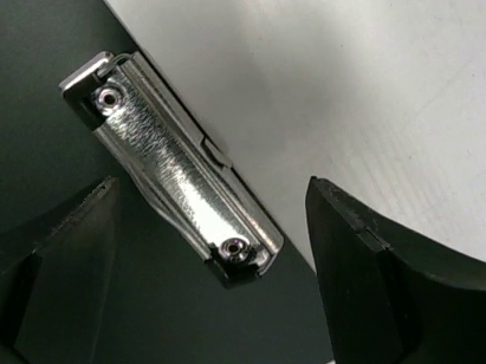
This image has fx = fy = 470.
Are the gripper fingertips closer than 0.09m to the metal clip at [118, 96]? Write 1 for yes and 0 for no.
1
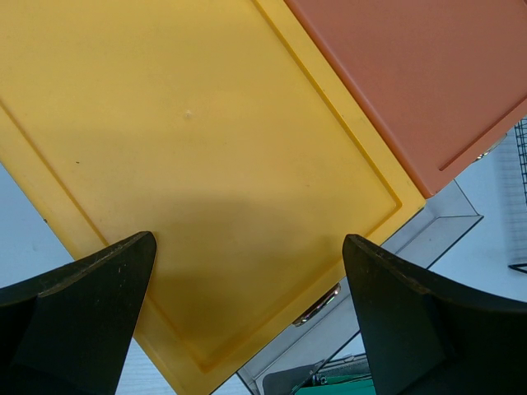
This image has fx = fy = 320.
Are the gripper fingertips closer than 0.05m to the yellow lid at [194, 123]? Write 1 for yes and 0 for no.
0
